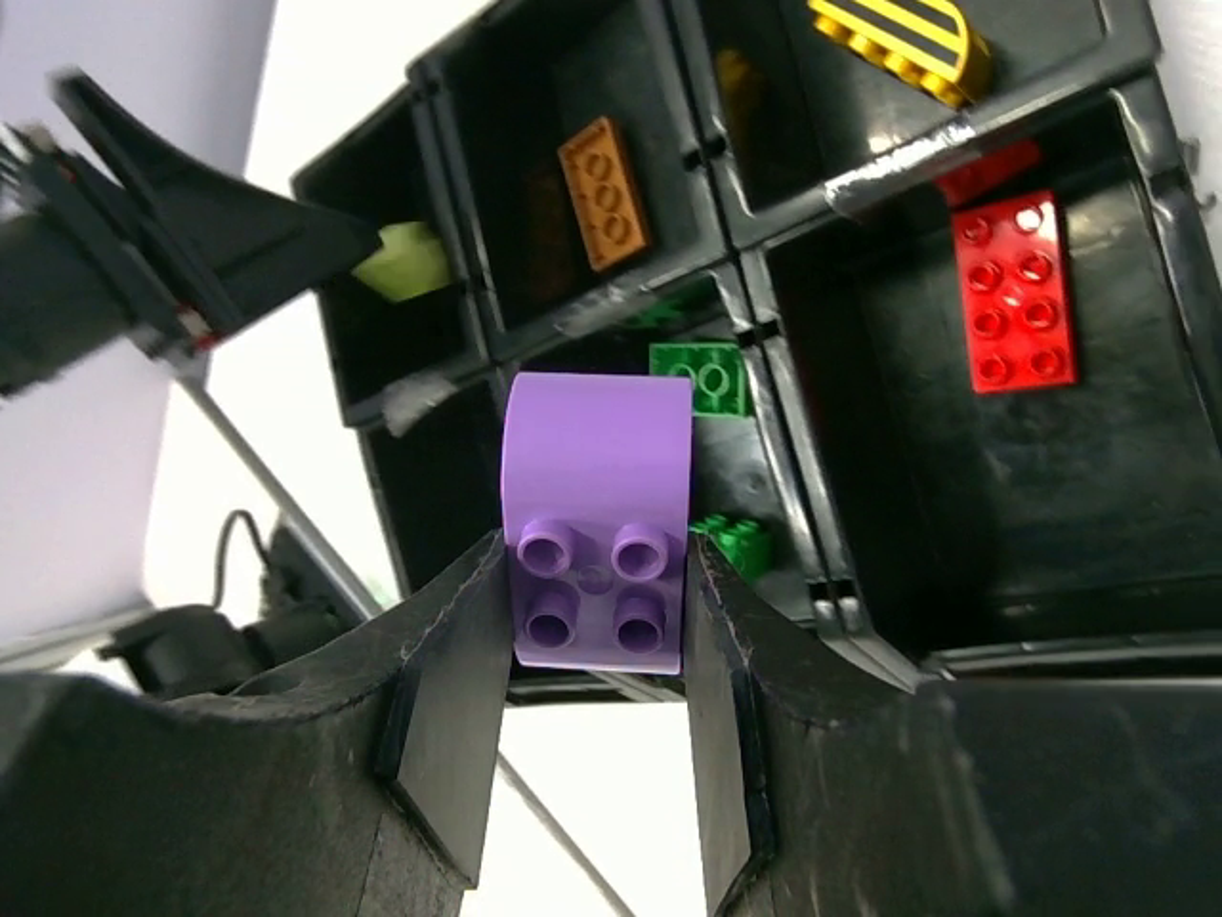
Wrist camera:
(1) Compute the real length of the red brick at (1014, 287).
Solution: 6.5 centimetres
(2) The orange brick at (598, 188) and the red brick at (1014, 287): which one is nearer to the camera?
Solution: the red brick
